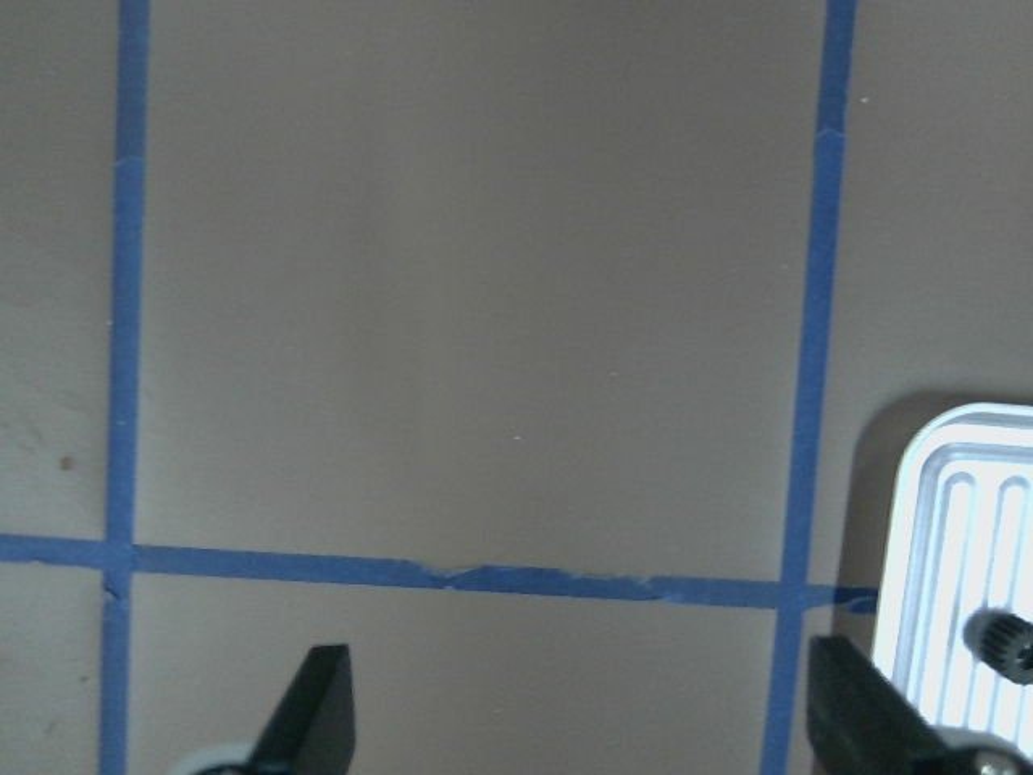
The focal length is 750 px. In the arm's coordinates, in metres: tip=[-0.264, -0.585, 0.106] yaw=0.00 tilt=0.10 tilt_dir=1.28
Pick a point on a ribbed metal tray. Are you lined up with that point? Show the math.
Ribbed metal tray: at (959, 549)
Where the gripper would land: (545, 543)
Offset right in the picture ≈ 0.150 m
Offset up in the picture ≈ -0.006 m
Picture right, in the arm's axes = (cos(yaw), sin(yaw)) = (cos(0.00), sin(0.00)) = (1.000, 0.000)
Picture up, in the arm's axes = (-sin(yaw), cos(yaw)) = (0.000, 1.000)
Move = offset right × picture right + offset up × picture up = 0.150 × (1.000, 0.000) + (-0.006) × (0.000, 1.000) = (0.150, -0.006) m
New position = tip + move = (-0.264, -0.585) + (0.150, -0.006) = (-0.114, -0.591) m
Length of the move = √(0.150² + (-0.006)²) = 0.150 m
Lined up (within 0.02 m)? 0.150 ≥ 0.02, so no
